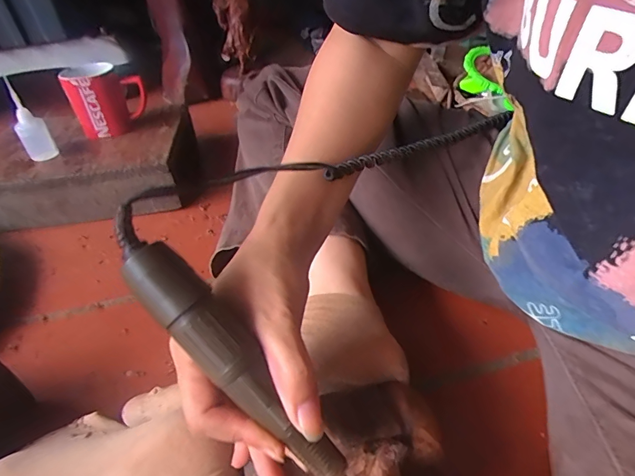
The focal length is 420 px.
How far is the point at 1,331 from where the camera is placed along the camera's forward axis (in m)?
0.433

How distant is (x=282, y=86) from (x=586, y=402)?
39.4 cm

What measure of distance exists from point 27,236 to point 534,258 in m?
0.632

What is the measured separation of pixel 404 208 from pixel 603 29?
0.226 meters

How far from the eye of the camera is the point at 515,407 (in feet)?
1.109

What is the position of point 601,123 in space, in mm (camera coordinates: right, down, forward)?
(125, -50, 184)

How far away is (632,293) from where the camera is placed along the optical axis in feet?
0.604

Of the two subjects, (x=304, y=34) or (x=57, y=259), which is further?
(x=304, y=34)

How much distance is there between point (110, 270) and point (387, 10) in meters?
0.411

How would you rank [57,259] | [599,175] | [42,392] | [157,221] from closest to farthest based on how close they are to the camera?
1. [599,175]
2. [42,392]
3. [57,259]
4. [157,221]

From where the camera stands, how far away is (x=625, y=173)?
186 mm

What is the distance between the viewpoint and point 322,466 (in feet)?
0.657

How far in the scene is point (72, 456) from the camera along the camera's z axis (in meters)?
0.274

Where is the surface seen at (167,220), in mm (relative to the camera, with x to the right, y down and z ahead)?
(-211, -25, 590)

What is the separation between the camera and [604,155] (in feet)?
0.625

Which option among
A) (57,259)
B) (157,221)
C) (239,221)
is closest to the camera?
(239,221)

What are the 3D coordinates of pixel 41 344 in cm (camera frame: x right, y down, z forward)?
(-28.4, 11.0, 43.0)

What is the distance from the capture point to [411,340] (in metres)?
0.447

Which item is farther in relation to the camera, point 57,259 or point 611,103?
point 57,259

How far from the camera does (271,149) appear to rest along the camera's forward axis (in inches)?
18.93

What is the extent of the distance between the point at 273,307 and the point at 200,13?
3.164ft

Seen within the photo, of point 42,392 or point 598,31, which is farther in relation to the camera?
point 42,392

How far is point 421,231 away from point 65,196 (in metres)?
0.466
